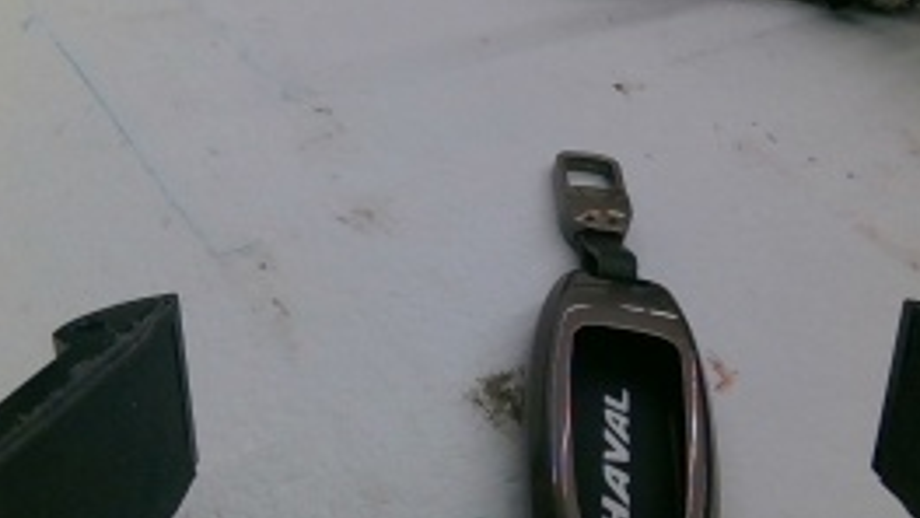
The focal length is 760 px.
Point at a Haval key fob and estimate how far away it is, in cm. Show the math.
Location: (613, 390)
Opposite edges: (525, 404), (706, 390)
Size in the image = √((706 - 525)² + (404 - 390)²) = 182 px
True size ≈ 4.2 cm
Depth = focal length · true size / size in the image = 760 · 4.2 / 182 = 17.5 cm
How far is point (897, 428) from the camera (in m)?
0.092
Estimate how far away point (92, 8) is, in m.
0.289
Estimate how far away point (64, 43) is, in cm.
27.1
